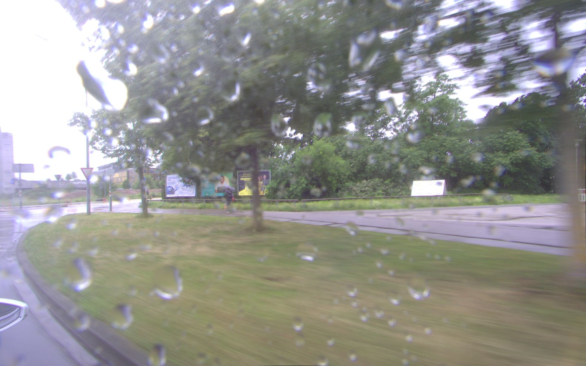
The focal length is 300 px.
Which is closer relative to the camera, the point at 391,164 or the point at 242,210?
the point at 242,210

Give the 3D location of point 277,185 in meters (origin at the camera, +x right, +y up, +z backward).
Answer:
(-1.60, 0.32, -29.53)

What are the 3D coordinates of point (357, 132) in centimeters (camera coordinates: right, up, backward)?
(835, 705, -3892)

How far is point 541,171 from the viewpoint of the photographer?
3525 cm

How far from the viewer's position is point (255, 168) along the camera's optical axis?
11.0 m

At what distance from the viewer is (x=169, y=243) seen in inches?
333

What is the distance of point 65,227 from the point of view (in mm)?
11696

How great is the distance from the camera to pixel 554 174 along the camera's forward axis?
122 ft

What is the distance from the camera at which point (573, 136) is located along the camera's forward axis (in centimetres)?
431

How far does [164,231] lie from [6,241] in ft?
14.7

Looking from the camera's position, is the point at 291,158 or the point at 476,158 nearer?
the point at 291,158

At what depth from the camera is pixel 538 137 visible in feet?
116

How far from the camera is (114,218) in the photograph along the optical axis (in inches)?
641

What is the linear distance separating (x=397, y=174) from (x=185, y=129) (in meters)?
31.2

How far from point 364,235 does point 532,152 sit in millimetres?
34160

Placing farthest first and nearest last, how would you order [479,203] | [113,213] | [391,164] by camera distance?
[391,164], [479,203], [113,213]

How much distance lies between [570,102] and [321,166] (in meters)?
25.9

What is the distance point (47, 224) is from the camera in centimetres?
1255

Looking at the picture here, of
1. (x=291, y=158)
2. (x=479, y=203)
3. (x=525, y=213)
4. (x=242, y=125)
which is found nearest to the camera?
(x=242, y=125)

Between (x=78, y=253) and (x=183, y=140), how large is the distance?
5.23m

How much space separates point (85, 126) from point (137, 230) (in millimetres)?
8252

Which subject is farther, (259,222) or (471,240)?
(259,222)

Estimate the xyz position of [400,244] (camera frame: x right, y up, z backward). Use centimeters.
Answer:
(293, -148, -820)
